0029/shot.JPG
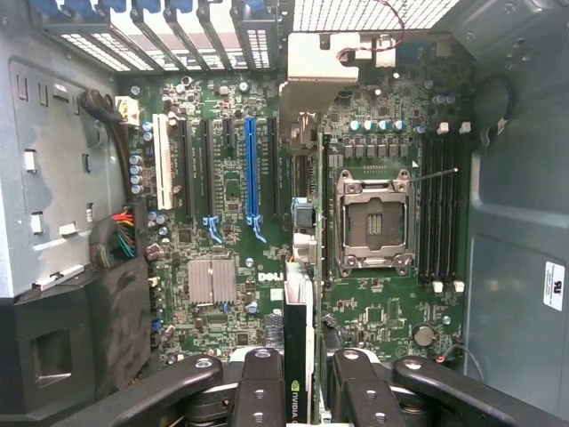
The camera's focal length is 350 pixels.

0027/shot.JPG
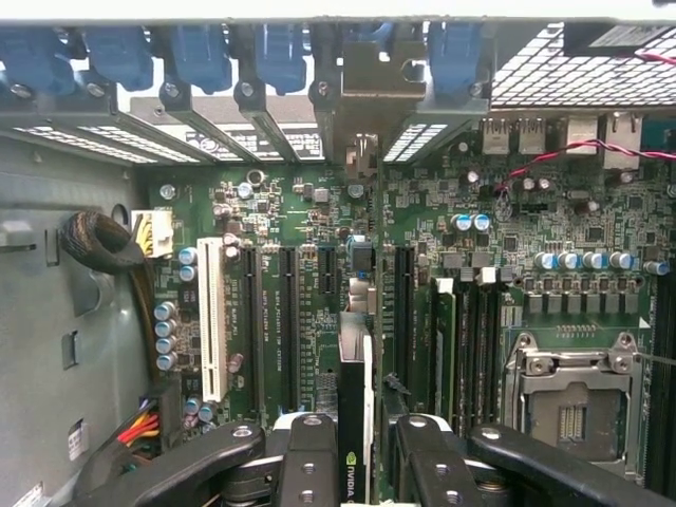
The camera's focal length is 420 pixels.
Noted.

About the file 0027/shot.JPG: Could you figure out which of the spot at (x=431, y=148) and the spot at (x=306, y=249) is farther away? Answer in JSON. {"estimate": "spot at (x=306, y=249)"}
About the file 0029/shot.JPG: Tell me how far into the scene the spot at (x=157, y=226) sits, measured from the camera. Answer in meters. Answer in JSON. {"estimate_m": 0.334}
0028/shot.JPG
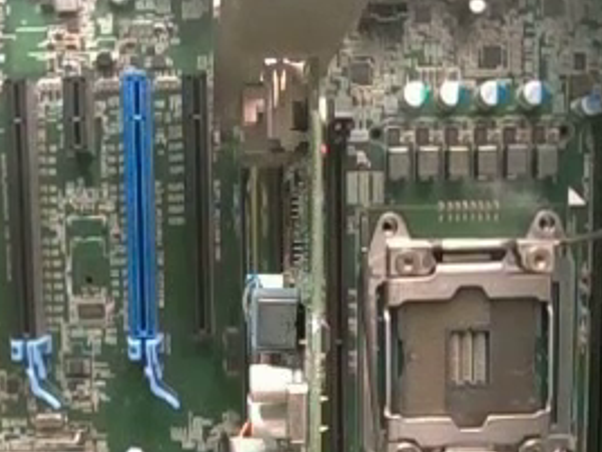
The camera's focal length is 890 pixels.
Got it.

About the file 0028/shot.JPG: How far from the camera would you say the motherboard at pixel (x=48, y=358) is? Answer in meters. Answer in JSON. {"estimate_m": 0.308}
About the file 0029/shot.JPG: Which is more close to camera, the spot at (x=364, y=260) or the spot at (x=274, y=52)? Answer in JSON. {"estimate": "spot at (x=274, y=52)"}
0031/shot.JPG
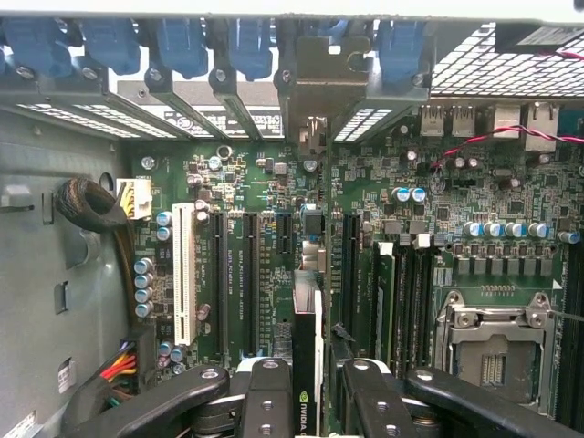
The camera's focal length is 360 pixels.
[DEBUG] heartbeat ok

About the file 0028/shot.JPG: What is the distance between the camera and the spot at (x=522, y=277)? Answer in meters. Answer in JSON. {"estimate_m": 0.319}
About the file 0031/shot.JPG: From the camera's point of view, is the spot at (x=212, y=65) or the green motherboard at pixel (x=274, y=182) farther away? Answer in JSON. {"estimate": "green motherboard at pixel (x=274, y=182)"}
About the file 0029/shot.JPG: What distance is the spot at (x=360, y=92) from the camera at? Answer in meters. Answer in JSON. {"estimate_m": 0.321}
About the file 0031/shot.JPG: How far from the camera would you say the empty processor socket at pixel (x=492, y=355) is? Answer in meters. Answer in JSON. {"estimate_m": 0.228}
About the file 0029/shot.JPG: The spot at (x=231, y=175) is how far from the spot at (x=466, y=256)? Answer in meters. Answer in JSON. {"estimate_m": 0.239}
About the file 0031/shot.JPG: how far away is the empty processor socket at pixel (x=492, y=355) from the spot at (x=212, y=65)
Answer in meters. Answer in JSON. {"estimate_m": 0.235}
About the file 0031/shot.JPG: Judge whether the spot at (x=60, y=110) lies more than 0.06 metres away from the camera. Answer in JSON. {"estimate": true}
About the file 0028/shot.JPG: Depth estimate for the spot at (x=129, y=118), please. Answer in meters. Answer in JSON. {"estimate_m": 0.306}
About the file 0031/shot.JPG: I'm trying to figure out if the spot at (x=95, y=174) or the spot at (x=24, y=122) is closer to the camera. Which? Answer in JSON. {"estimate": "spot at (x=24, y=122)"}
